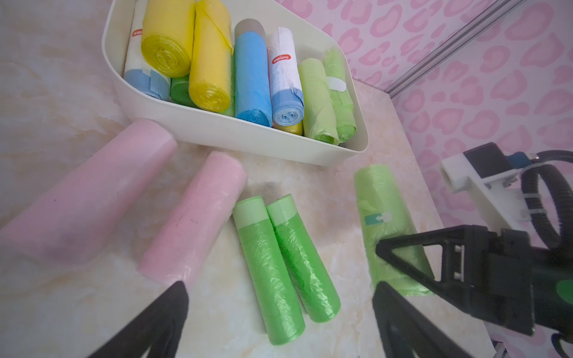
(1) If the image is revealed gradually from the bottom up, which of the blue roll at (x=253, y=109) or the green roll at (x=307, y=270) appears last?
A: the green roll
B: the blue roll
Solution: B: the blue roll
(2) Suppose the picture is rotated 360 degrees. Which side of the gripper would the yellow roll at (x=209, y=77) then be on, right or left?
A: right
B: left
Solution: B: left
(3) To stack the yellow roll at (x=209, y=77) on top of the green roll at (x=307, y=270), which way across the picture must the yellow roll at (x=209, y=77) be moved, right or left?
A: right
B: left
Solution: A: right
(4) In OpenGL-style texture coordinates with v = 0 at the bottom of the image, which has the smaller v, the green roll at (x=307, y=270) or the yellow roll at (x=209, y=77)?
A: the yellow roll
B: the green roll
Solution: B: the green roll
